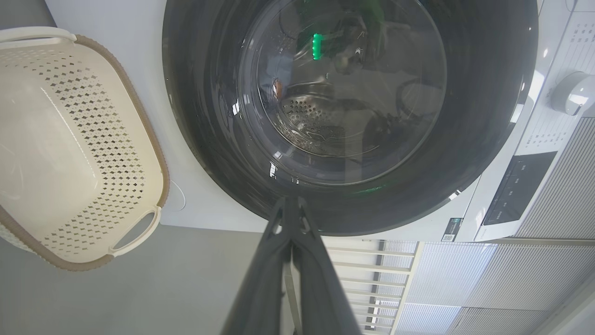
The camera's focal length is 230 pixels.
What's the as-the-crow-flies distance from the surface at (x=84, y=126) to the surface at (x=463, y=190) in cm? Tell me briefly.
Around 62.1 centimeters, point to point.

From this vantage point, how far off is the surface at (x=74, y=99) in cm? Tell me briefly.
35.2 centimeters from the camera.

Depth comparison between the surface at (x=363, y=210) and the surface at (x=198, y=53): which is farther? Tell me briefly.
I'd go with the surface at (x=363, y=210).

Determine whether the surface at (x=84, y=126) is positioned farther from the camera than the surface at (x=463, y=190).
Yes.

